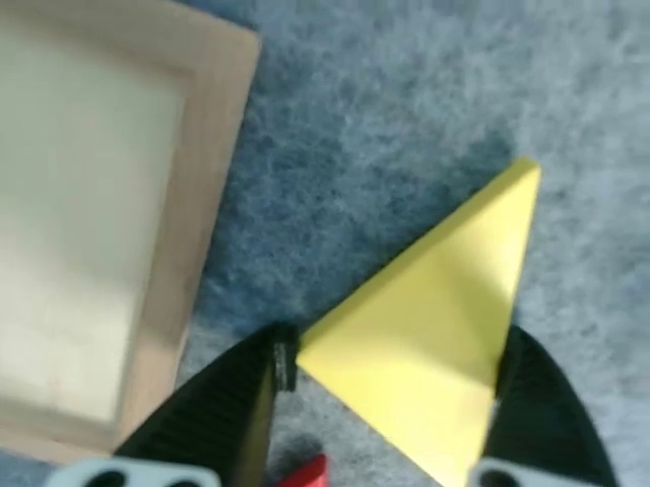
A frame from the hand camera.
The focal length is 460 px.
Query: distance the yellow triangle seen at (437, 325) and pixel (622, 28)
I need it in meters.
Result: 0.070 meters
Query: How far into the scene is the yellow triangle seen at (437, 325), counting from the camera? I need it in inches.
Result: 4.1 inches
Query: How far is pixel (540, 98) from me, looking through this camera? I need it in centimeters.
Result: 9.3 centimeters
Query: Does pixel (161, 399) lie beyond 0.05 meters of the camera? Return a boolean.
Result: true
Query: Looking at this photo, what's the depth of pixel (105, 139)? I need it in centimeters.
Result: 9.6 centimeters
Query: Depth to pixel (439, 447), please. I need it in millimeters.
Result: 118 millimeters
